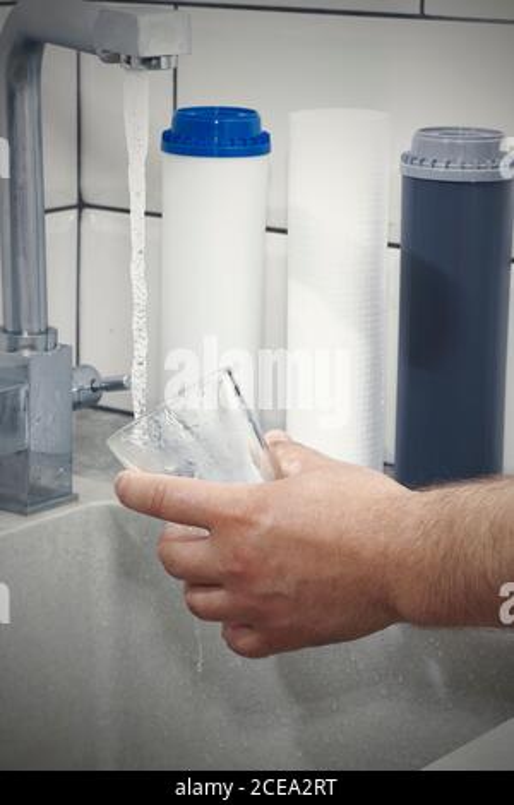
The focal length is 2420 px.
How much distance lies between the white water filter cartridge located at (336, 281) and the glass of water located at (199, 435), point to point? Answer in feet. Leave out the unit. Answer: 0.7
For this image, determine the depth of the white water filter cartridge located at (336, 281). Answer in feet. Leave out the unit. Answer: 5.1
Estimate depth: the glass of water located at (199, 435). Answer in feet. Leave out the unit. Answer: 4.6
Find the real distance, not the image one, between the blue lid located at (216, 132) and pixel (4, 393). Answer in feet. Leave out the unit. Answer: 0.7
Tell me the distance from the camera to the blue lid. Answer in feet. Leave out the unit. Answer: 5.1
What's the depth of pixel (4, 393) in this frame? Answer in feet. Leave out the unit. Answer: 5.1
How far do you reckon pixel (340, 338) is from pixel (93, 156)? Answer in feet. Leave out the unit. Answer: 1.1
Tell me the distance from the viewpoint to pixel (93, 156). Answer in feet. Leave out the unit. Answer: 5.9
